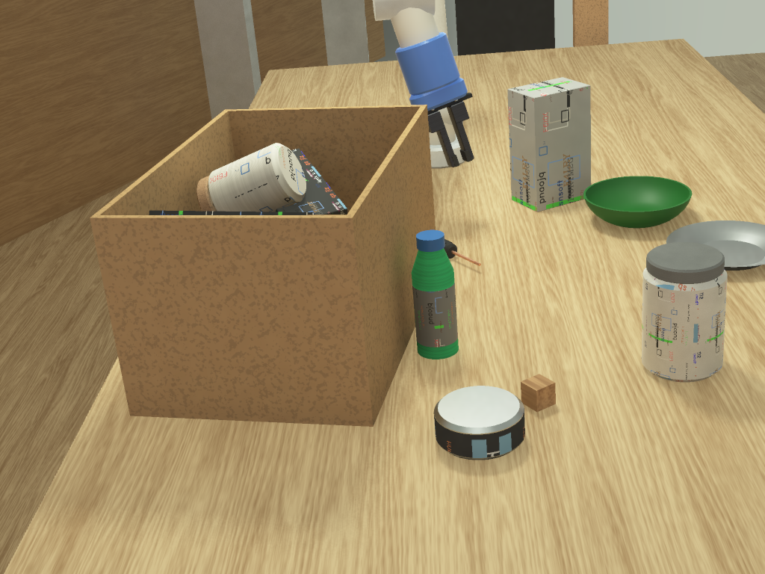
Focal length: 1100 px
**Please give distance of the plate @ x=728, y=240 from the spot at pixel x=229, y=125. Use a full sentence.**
In the real scene, the plate @ x=728, y=240 and the spot at pixel x=229, y=125 are separated by 2 feet, point to point.

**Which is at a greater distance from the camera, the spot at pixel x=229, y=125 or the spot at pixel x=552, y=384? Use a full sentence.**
From the camera's viewpoint, the farther of the spot at pixel x=229, y=125 and the spot at pixel x=552, y=384 is the spot at pixel x=229, y=125.

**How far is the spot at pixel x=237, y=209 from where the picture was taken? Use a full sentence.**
From where the picture was taken, the spot at pixel x=237, y=209 is about 4 feet away.

